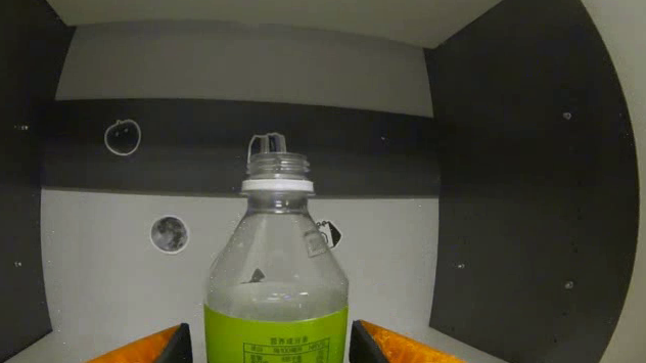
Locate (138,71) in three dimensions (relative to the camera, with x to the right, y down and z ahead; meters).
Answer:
(-0.202, -0.143, 0.310)

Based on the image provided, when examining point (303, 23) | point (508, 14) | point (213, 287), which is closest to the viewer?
point (213, 287)

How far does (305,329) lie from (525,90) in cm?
30.4

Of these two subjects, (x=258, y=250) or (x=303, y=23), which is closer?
(x=258, y=250)

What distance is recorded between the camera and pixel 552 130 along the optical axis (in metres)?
0.237

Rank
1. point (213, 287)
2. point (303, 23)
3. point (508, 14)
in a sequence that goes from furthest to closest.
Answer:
point (303, 23) → point (508, 14) → point (213, 287)

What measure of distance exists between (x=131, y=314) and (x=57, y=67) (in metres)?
0.336

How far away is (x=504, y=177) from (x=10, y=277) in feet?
1.631

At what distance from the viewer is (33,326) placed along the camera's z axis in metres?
0.210

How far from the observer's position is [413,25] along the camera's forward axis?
0.360 m

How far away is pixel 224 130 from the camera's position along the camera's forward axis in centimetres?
33.5

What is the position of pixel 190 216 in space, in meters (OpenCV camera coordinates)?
(-0.134, 0.041, 0.317)

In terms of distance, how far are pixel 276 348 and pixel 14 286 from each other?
11.57 inches

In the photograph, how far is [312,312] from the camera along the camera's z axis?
0.106 m

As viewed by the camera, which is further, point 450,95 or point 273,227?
point 450,95

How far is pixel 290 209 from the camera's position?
12.9cm

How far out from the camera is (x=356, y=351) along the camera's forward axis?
0.137 meters

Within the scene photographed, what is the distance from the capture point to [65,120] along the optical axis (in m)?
0.279

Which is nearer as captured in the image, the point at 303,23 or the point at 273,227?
the point at 273,227

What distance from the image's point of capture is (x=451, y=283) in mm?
369

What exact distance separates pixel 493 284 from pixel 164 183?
365 millimetres

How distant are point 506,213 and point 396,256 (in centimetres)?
14.8

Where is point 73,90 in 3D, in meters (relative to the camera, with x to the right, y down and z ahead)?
(-0.280, -0.121, 0.284)
